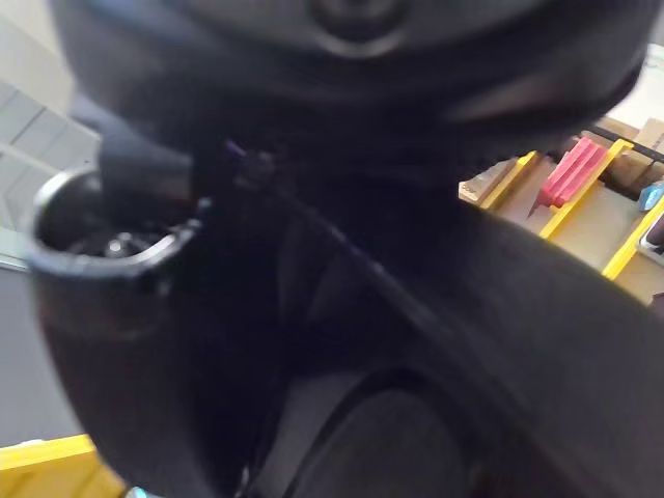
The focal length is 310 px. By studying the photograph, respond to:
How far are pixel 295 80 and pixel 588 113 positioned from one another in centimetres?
5.6

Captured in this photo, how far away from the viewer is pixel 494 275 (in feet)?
0.20

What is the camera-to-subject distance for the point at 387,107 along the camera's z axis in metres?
0.05

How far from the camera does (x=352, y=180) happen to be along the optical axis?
0.228 ft

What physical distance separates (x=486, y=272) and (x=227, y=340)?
0.171ft

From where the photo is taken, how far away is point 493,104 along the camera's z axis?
0.05m

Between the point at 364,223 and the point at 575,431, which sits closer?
the point at 575,431

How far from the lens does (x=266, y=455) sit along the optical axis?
72 mm

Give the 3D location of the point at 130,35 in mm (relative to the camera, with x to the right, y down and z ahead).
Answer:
(-32, -34, 48)

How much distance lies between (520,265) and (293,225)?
0.05 meters

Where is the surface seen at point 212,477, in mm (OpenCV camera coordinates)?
(-28, 49, 70)

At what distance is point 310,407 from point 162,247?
43mm

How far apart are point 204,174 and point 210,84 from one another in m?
0.01

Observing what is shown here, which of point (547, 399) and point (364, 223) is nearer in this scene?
point (547, 399)

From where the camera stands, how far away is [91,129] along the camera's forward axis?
64mm

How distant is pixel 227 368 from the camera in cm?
6.5

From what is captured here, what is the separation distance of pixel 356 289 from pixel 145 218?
0.134ft

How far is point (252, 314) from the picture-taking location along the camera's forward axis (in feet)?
0.21

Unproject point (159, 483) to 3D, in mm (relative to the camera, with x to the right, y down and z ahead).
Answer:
(-40, 50, 69)

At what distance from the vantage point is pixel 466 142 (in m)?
0.06

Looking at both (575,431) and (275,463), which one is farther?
(275,463)
